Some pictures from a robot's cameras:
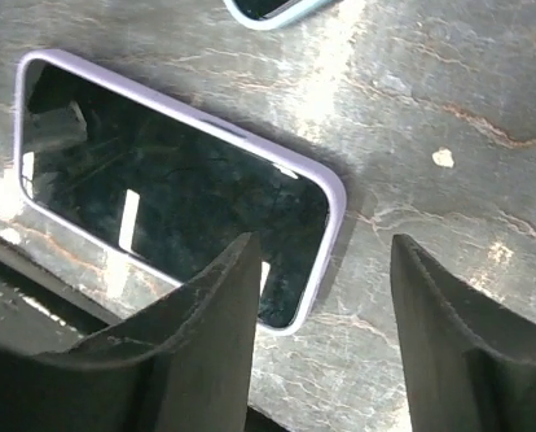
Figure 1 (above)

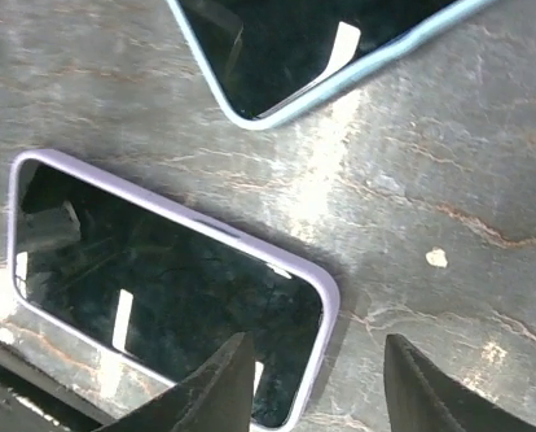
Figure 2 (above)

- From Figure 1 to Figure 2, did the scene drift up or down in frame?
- down
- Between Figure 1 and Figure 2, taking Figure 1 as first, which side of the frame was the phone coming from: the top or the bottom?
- the top
